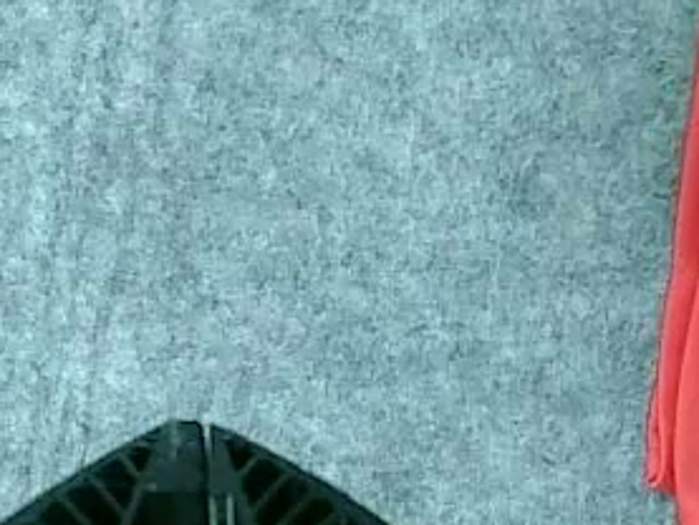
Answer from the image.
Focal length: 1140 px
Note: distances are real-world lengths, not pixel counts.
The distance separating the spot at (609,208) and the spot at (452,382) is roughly 48 millimetres.
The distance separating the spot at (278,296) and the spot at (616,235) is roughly 70 millimetres.
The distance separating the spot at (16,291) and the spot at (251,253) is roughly 51 millimetres.
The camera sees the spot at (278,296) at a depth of 240 millimetres.
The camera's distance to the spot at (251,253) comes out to 239 millimetres.
